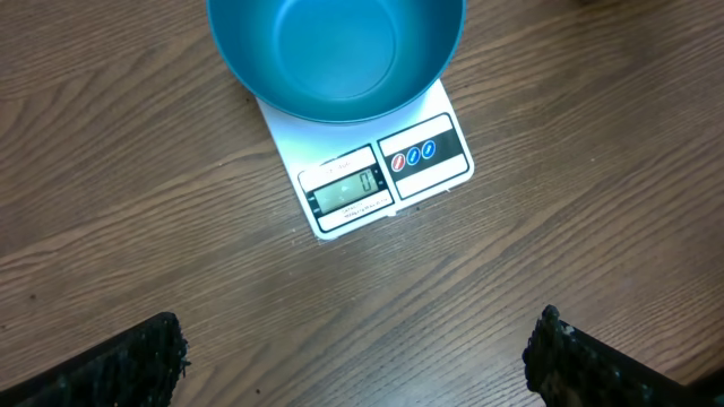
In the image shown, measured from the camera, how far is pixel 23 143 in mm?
317

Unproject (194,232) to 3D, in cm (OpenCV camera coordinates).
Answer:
(-14.9, 2.5, 32.1)

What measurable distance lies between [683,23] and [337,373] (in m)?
0.473

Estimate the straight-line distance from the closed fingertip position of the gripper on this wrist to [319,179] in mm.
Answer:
224

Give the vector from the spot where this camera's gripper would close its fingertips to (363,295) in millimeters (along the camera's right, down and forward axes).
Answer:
(1, 48, 231)

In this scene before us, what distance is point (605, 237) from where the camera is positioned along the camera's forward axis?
0.343 m

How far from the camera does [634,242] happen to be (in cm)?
34.4

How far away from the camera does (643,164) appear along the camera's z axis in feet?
1.144

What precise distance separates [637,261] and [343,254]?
277mm

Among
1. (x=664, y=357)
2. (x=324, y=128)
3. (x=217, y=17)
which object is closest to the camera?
(x=217, y=17)

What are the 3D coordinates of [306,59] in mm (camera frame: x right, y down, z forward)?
(-48, -120, 304)

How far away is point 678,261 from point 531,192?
0.157 meters

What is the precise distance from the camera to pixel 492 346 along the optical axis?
1.085ft

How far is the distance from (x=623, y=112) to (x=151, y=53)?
17.54 inches

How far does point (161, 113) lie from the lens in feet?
1.068

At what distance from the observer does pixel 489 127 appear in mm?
342

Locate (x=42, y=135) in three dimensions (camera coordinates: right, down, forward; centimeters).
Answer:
(-28.1, -6.1, 31.9)

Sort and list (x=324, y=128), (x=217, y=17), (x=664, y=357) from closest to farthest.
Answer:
(x=217, y=17), (x=324, y=128), (x=664, y=357)

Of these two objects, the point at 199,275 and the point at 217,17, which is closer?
the point at 217,17

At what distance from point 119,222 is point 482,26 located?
37.6 cm

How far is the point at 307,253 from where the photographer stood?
326 millimetres

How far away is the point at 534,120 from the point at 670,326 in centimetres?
23.1

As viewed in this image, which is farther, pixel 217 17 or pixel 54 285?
pixel 54 285

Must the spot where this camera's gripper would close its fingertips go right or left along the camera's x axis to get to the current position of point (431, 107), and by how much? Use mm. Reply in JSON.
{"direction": "right", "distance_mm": 60}

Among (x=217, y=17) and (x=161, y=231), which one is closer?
(x=217, y=17)

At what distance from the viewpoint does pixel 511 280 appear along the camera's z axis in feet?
1.100

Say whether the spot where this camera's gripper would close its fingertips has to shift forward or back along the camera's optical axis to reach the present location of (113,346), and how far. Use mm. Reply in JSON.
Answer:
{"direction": "back", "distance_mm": 22}
